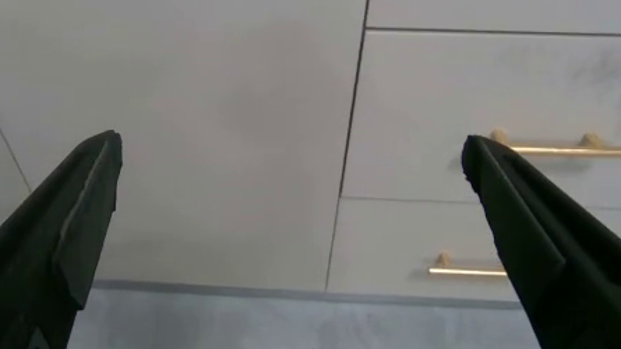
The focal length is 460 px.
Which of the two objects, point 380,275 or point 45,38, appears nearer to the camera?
point 45,38

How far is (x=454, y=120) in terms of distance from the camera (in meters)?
0.465

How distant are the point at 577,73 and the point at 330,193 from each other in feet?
0.867

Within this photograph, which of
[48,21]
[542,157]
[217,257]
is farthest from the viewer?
[217,257]

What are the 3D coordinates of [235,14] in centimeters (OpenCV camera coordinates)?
(-6.4, -13.5, 37.6)

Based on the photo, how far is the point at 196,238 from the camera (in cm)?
60.0

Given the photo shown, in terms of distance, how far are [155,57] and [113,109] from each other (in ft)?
0.268

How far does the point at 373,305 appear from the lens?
818 millimetres

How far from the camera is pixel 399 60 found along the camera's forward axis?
413mm

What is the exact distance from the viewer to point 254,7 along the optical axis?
0.372 metres

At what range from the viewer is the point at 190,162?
1.634 ft

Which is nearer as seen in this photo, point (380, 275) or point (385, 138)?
point (385, 138)

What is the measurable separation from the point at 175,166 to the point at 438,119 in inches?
11.17

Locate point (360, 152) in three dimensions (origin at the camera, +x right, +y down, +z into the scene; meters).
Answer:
(0.051, -0.023, 0.491)

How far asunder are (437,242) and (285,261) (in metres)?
0.201

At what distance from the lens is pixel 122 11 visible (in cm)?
37.0

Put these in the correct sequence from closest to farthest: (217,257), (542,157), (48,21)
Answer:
(48,21)
(542,157)
(217,257)

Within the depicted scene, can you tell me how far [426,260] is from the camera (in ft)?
2.084

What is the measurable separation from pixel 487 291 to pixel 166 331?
50.9 centimetres

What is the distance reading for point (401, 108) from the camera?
45.2cm

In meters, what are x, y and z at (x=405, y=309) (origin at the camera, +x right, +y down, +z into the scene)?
(0.159, 0.229, 0.812)

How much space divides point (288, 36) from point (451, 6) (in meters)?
0.135

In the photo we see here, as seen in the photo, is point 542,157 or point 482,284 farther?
point 482,284
